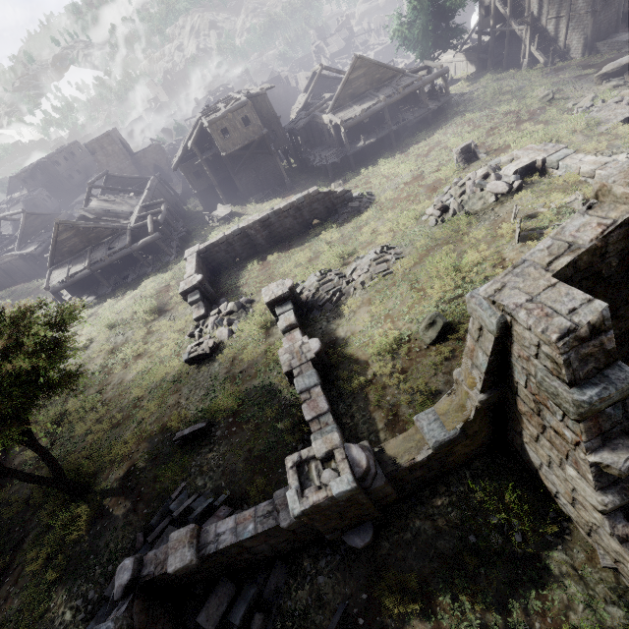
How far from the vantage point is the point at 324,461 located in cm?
681

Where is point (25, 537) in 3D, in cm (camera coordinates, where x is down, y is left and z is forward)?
(825, 1073, 1166)

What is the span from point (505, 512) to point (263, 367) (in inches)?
387

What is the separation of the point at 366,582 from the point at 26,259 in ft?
153

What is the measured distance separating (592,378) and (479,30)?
4940 centimetres

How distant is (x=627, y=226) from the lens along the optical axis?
14.1ft

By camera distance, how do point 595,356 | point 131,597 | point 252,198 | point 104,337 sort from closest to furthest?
point 595,356
point 131,597
point 104,337
point 252,198

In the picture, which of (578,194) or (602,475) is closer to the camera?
(602,475)

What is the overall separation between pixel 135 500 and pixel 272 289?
9.85 metres

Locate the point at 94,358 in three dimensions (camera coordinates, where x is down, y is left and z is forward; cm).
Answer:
(269, 1353, 1938)

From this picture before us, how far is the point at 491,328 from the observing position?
192 inches

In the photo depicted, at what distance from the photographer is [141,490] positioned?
36.3 ft

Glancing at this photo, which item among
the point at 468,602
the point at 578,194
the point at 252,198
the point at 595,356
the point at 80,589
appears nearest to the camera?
the point at 595,356

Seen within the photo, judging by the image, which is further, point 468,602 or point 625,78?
point 625,78

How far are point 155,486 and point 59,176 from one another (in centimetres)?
7185

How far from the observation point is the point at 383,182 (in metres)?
25.5

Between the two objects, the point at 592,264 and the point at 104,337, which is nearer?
the point at 592,264

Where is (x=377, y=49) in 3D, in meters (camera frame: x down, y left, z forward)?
(-51.48, -12.32, 61.12)

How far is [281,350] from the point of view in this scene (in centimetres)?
1218

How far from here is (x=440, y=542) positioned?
22.8ft

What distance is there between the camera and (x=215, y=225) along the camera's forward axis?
32.8 m

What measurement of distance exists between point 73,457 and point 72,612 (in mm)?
6584

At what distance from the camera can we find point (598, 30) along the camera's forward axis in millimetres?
28641
